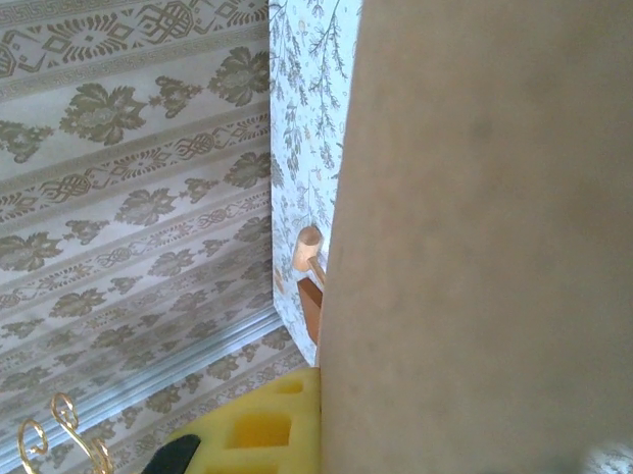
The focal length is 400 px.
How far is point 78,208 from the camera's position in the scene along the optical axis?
16.70 inches

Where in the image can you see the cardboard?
[480,235]

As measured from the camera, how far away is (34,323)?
53.4 centimetres

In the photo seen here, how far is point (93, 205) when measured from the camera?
16.98 inches

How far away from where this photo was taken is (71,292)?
1.726 feet

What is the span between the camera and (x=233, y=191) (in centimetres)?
53.7

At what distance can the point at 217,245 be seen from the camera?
62.3cm

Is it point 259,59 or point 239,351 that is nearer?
point 259,59

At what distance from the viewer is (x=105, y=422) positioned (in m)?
0.81

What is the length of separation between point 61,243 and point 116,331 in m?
0.27

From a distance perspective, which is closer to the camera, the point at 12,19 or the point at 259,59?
the point at 12,19

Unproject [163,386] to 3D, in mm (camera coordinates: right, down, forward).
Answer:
(-326, 320, 850)

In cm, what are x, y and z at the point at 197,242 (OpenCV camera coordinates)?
(-17.5, 0.7, 58.7)

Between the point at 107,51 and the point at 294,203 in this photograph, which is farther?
the point at 294,203

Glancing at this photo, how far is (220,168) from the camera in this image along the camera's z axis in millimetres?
490

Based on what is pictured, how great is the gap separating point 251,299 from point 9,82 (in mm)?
616

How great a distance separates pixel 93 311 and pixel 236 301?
0.29m

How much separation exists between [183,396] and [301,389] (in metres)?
0.87
